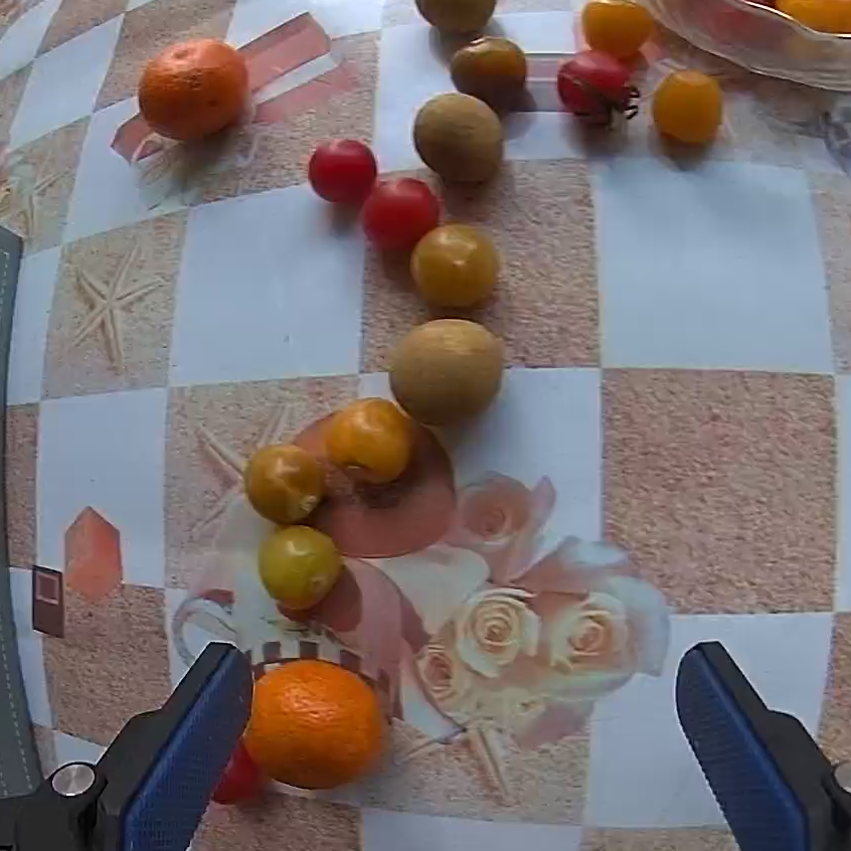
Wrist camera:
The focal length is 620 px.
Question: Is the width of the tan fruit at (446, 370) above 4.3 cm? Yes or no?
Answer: No.

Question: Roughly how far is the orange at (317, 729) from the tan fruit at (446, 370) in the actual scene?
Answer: 9.1 cm.

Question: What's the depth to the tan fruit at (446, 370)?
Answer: 14.1 cm.

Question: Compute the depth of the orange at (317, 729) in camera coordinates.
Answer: 13.9 cm.

